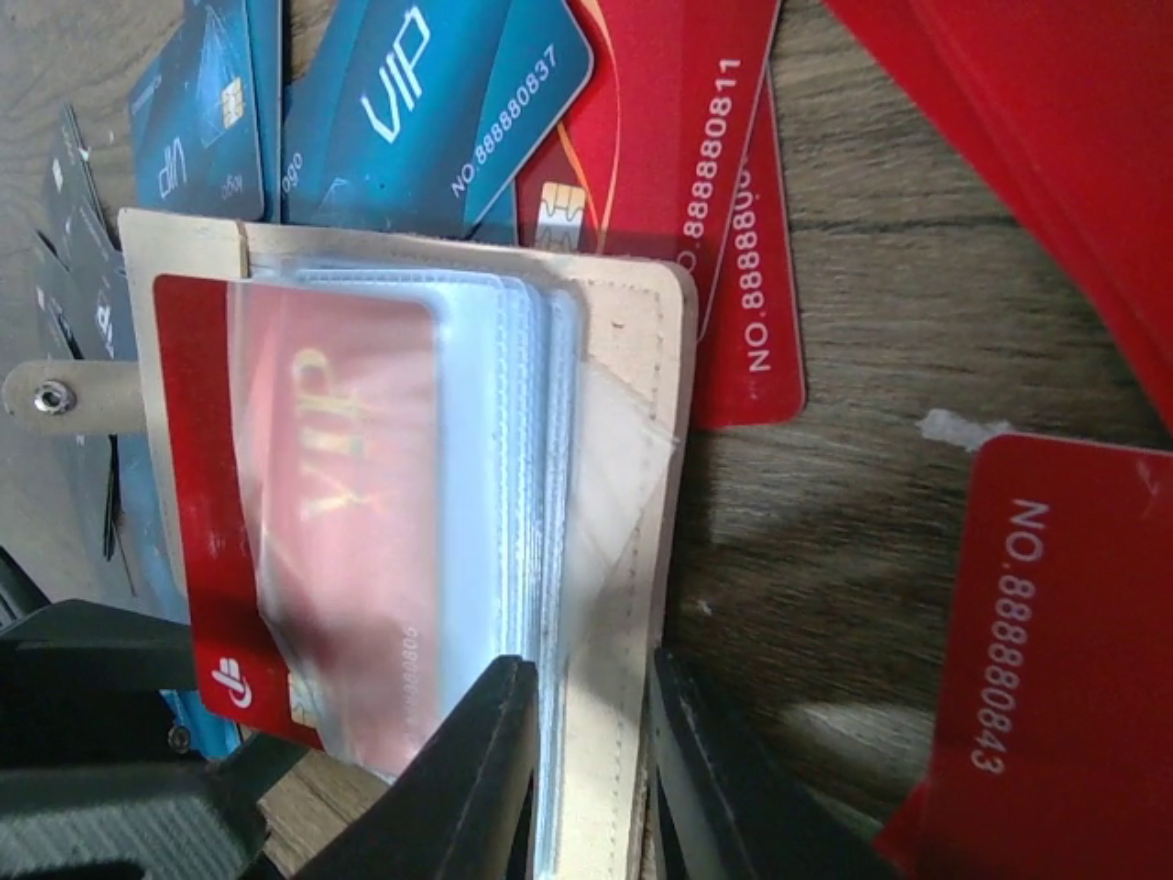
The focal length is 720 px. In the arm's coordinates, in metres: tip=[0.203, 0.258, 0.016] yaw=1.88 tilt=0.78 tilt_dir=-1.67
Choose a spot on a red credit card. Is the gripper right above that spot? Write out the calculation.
Red credit card: at (752, 380)
Going straight down, the gripper lands at: (605, 692)
Gap right in the picture ≈ 0.018 m
Gap up in the picture ≈ 0.043 m
Picture right, in the arm's axes = (cos(yaw), sin(yaw)) = (cos(1.88), sin(1.88)) = (-0.304, 0.953)
Picture up, in the arm's axes = (-sin(yaw), cos(yaw)) = (-0.953, -0.304)
Move = gap right * picture right + gap up * picture up = 0.018 * (-0.304, 0.953) + 0.043 * (-0.953, -0.304) = (-0.046, 0.004) m
New position = tip + move = (0.203, 0.258) + (-0.046, 0.004) = (0.157, 0.262) m
Length of the move = sqrt((-0.046)^2 + 0.004^2) = 0.046 m
Lined up (within 0.02 m)? 0.046 >= 0.02, so no
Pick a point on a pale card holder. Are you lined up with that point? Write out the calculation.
Pale card holder: at (636, 301)
Going straight down, the gripper lands at: (605, 692)
Gap right in the picture ≈ 0.007 m
Gap up in the picture ≈ 0.051 m
Picture right, in the arm's axes = (cos(yaw), sin(yaw)) = (cos(1.88), sin(1.88)) = (-0.304, 0.953)
Picture up, in the arm's axes = (-sin(yaw), cos(yaw)) = (-0.953, -0.304)
Move = gap right * picture right + gap up * picture up = 0.007 * (-0.304, 0.953) + 0.051 * (-0.953, -0.304) = (-0.051, -0.009) m
New position = tip + move = (0.203, 0.258) + (-0.051, -0.009) = (0.152, 0.249) m
Length of the move = sqrt((-0.051)^2 + (-0.009)^2) = 0.052 m
Lined up (within 0.02 m)? 0.052 >= 0.02, so no
